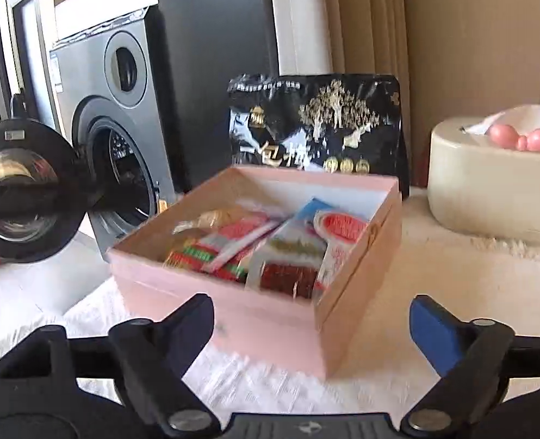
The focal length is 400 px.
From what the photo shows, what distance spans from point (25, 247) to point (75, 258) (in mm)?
376

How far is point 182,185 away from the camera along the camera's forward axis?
95.8cm

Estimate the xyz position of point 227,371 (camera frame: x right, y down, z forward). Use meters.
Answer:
(-0.032, 0.110, 0.279)

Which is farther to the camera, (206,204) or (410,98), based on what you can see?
(410,98)

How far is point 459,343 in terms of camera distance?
0.090 metres

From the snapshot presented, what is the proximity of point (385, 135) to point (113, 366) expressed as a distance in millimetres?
394

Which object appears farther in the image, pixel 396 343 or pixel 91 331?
pixel 91 331

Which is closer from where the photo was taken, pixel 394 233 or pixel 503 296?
pixel 503 296

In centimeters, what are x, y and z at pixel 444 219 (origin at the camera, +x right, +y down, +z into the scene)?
(18.2, 0.1, 39.7)

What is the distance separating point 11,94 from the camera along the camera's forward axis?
5.432 ft

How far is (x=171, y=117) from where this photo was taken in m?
0.883

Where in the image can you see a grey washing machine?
[115, 121]

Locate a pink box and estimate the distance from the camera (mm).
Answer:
(283, 321), 246 mm

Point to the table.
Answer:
(522, 327)

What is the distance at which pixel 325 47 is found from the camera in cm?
50.6

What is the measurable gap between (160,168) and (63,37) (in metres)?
0.651

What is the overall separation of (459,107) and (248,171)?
54.6 cm

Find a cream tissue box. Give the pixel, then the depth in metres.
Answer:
(533,191), 0.319 metres

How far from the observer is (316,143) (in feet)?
1.552

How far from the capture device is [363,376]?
256mm

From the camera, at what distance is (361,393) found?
9.58 inches
